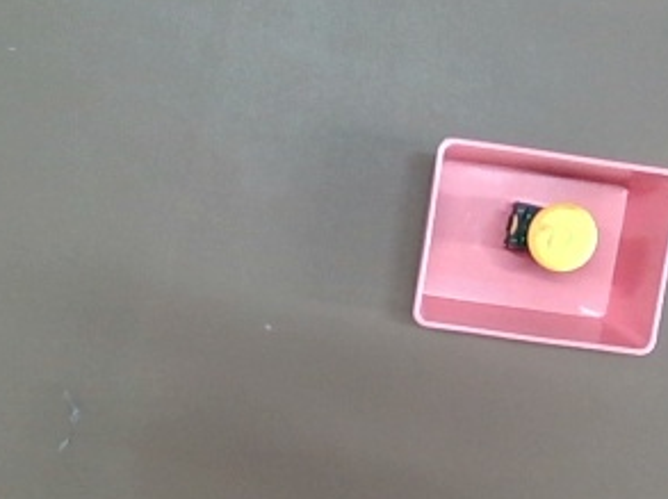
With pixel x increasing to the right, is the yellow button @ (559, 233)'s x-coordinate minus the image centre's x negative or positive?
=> Positive.
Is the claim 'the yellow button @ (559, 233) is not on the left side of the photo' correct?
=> Yes.
